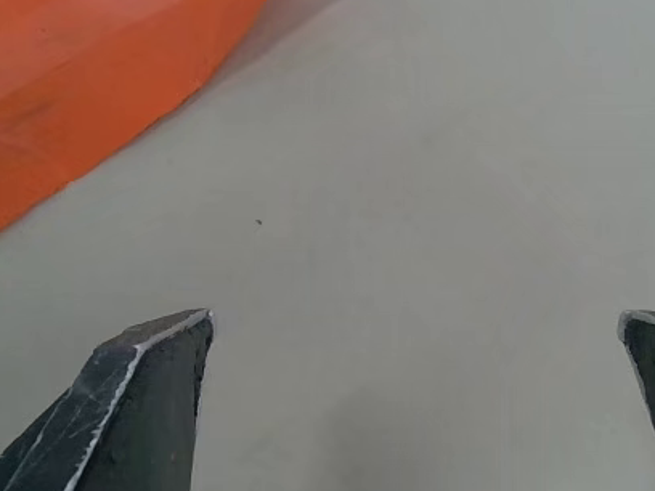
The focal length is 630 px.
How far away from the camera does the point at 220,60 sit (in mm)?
207

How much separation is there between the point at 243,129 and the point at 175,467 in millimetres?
126

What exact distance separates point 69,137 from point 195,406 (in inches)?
5.04

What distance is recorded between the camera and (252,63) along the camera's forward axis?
20.4 centimetres

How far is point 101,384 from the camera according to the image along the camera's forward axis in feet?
0.23

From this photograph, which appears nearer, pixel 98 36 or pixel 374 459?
pixel 374 459

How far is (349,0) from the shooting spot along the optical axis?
21.2cm

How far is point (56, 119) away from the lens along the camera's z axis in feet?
0.66

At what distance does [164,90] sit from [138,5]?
0.04 m

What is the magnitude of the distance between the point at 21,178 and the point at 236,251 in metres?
0.07

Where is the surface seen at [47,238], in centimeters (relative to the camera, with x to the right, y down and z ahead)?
(-7.6, -0.2, 17.8)

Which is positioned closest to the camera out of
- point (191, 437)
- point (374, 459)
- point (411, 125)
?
point (191, 437)

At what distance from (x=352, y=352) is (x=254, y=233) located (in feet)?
0.14

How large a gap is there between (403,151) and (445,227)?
0.03m

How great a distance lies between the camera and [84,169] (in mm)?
191

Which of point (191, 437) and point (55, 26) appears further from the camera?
point (55, 26)

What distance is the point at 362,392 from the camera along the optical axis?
141 mm

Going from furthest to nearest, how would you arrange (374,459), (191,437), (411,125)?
(411,125)
(374,459)
(191,437)

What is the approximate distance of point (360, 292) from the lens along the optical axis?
0.16 meters

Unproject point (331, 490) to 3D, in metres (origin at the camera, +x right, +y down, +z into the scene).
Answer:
(0.001, 0.051, 0.129)

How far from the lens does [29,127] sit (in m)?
0.20

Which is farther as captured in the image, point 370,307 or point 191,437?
point 370,307

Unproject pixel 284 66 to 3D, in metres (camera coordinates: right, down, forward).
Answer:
(-0.013, -0.057, 0.202)
